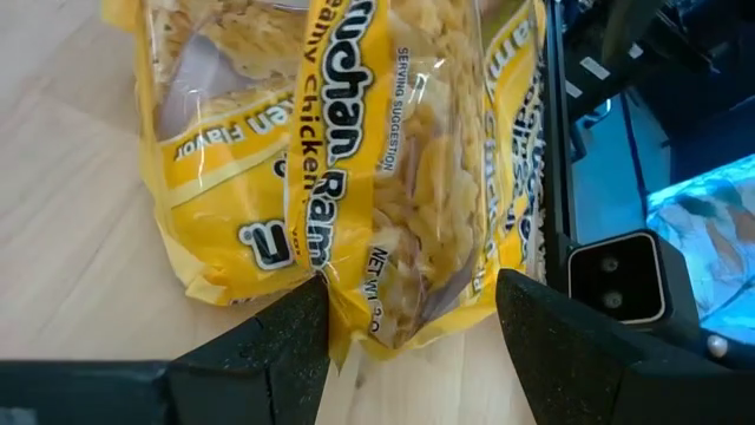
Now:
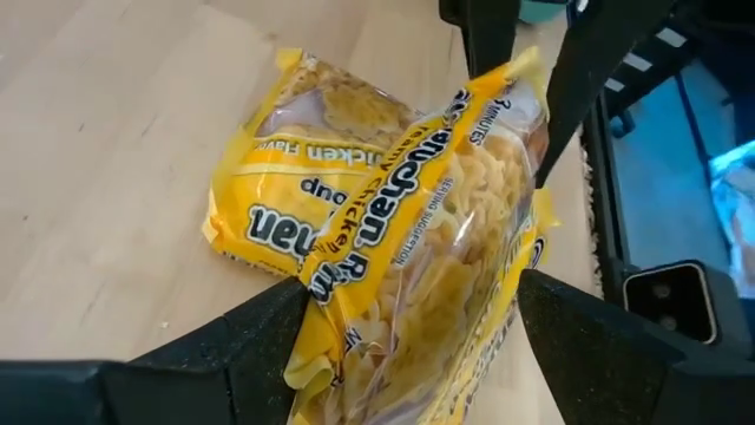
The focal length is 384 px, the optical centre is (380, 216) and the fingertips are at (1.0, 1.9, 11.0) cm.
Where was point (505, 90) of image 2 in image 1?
out of view
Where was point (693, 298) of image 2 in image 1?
[642, 270]
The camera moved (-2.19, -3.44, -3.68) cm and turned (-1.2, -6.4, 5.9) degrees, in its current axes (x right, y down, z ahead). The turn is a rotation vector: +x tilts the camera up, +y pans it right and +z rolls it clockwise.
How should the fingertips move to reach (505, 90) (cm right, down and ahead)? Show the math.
In image 1: out of view, so can't triangulate
Depth by eye: about 12.3 cm
Right of the camera = (x - centre x) * depth / focal length = (505 - 380) * 12.3 / 384 = 4.0 cm
Down from the camera = (y - centre y) * depth / focal length = (90 - 216) * 12.3 / 384 = -4.0 cm
Offset = (right, down, depth) - fingertips = (4.0, -4.0, 12.3) - (1.0, 1.9, 11.0) = (3.0, -5.9, 1.3) cm
Between the fingers? no
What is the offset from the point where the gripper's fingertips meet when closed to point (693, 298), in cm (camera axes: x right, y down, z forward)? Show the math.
In image 1: (642, 270)
Lens distortion: small
With the camera's turn undone = (642, 270) rotated by (1.2, 6.4, -5.9) degrees = (714, 234)
Shift in y = 234 - 298 = -64 px
Pixels from centre = 234 - 216 = 18 px
Depth = (focal length * move down - pixels from centre * move ahead) / shift = (384 * (-3.44) - 18 * (-3.68)) / (-64) = (-1320.96 - (-66.24)) / (-64) = -1254.72 / (-64) = 19.6 cm
Right of the camera: about 16.2 cm
Down from the camera: about 4.2 cm
Offset = (right, down, depth) - fingertips = (16.2, 4.2, 19.6) - (1.0, 1.9, 11.0) = (15.2, 2.3, 8.6) cm
Between the fingers? no
